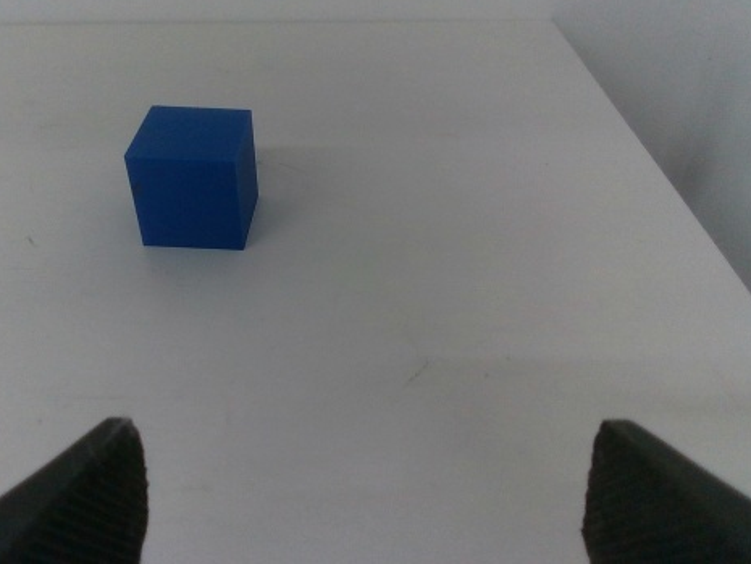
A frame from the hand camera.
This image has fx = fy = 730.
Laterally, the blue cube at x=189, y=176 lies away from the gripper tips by 72 millimetres left.
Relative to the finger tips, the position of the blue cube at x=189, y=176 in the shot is higher.
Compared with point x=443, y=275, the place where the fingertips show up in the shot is lower.
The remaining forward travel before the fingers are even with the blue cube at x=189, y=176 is 232 millimetres.
